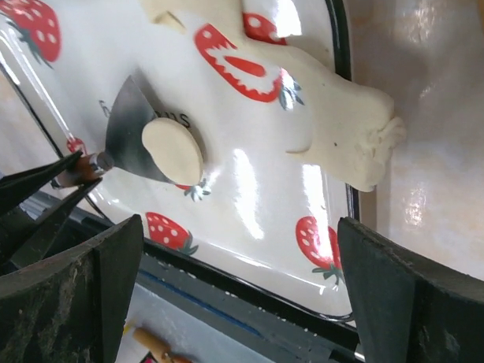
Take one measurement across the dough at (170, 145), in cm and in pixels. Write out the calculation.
True span ≈ 6.0 cm
Opposite edges: (154, 119), (195, 184)
Span in the image = √((195 − 154)² + (184 − 119)²) = 77 px
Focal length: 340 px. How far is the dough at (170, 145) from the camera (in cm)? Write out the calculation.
Depth = focal length × true span / span in the image = 340 × 6.0 / 77 = 26.5 cm
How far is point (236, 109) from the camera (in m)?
0.204
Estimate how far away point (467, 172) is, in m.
0.150
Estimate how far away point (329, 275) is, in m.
0.254
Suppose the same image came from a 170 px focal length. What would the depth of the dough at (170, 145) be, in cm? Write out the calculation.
Depth = focal length × true span / span in the image = 170 × 6.0 / 77 = 13.2 cm
